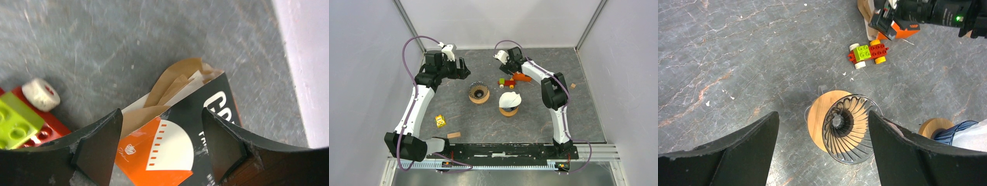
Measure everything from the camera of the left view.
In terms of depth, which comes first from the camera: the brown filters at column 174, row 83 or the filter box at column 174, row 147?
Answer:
filter box
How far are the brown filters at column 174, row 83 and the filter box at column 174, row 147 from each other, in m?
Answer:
0.067
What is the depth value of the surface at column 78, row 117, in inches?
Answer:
6.7
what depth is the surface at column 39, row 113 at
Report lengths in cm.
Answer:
13.3
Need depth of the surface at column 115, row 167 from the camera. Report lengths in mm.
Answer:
203
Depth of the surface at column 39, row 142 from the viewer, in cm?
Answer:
13.4
